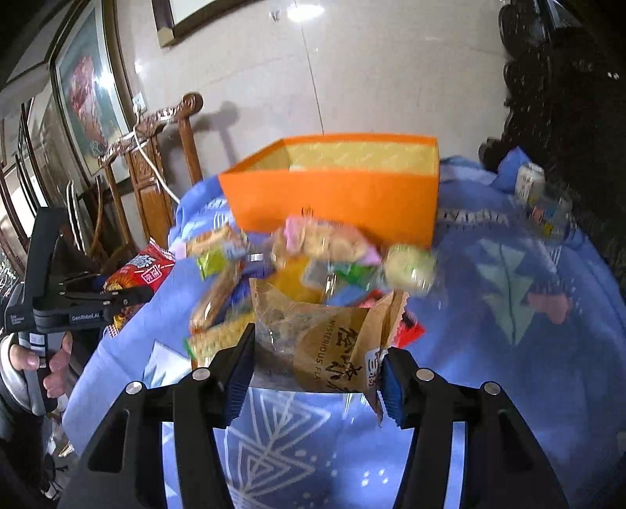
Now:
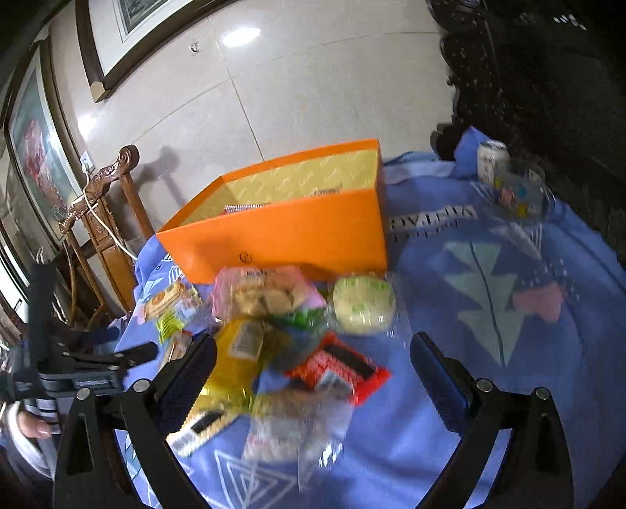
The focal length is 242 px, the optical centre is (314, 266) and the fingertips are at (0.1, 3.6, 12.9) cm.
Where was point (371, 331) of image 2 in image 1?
[414, 292]
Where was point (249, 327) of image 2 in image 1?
[317, 264]
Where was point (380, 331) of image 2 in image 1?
[422, 293]
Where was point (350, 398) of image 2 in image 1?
[394, 341]
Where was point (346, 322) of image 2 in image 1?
[396, 279]
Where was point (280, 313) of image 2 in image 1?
[341, 261]
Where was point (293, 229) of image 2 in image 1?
[354, 195]
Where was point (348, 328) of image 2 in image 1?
[396, 285]
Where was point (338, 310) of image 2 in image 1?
[390, 268]
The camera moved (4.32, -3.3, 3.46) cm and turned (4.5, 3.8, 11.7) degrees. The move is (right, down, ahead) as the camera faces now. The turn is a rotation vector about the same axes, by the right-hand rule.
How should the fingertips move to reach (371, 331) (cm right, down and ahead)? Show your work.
Match in image 1: (414, 292)
Lens distortion: too large to triangulate
Depth ~ 21.1 cm
Right of the camera ~ 5.2 cm
Down from the camera ~ 6.0 cm
From the fingertips = (right, down, depth) - fingertips = (5.2, 6.0, 21.1) - (0.1, 3.6, 12.9) = (5.1, 2.4, 8.2) cm
Would the fingertips close on that exact spot? no
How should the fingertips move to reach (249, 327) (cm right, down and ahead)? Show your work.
Match in image 1: (317, 264)
Lens distortion: too large to triangulate
Depth ~ 18.9 cm
Right of the camera ~ -5.4 cm
Down from the camera ~ 5.0 cm
From the fingertips = (right, down, depth) - fingertips = (-5.4, 5.0, 18.9) - (0.1, 3.6, 12.9) = (-5.5, 1.4, 6.0) cm
Would the fingertips close on that exact spot? no
